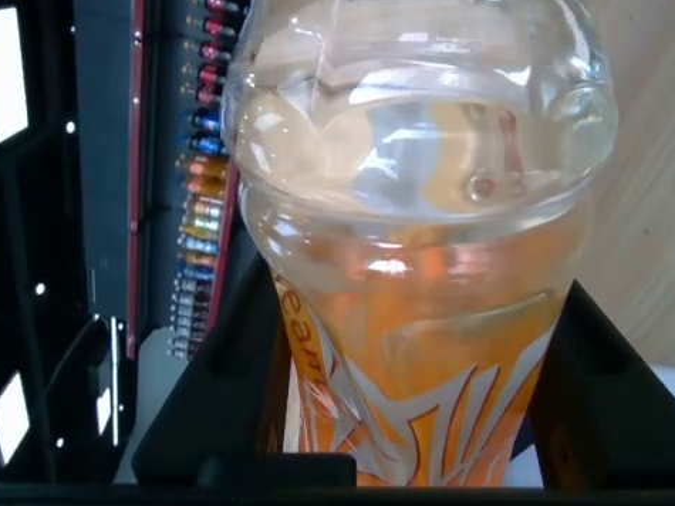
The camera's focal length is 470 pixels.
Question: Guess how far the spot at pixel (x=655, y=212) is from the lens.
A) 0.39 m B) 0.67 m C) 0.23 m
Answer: C)

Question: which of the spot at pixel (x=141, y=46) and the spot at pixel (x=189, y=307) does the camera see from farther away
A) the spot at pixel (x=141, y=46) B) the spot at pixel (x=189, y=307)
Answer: B)

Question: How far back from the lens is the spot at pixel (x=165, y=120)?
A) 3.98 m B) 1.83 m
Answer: B)

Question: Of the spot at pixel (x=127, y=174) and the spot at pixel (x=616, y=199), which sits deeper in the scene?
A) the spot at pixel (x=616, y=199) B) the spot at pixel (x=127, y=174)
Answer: B)

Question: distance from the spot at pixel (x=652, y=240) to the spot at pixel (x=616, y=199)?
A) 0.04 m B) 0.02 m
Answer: A)

